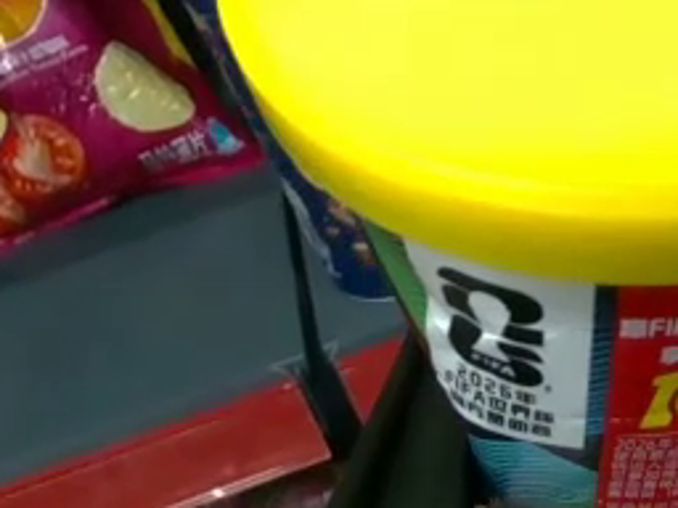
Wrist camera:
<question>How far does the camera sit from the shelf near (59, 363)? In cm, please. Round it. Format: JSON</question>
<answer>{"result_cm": 45}</answer>
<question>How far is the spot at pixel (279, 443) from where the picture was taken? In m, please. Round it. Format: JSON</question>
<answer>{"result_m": 0.39}</answer>
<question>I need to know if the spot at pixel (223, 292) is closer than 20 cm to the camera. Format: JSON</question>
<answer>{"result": false}</answer>
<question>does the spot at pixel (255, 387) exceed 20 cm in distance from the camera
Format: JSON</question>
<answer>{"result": true}</answer>
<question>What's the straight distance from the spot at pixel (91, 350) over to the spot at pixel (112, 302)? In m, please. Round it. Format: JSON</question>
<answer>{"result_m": 0.03}</answer>
